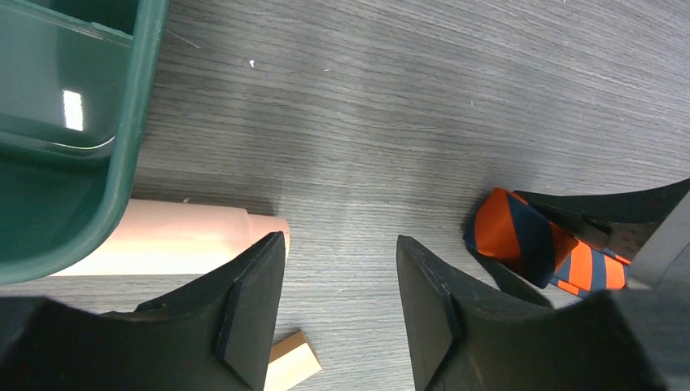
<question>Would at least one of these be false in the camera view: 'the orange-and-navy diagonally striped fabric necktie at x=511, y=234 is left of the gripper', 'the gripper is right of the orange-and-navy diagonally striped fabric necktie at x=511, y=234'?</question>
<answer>yes</answer>
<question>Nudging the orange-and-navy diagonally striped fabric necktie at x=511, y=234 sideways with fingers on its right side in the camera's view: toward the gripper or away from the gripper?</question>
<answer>toward the gripper</answer>
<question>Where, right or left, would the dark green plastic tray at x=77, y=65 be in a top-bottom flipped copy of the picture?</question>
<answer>left</answer>
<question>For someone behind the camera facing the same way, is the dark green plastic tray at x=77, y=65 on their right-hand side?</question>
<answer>no</answer>
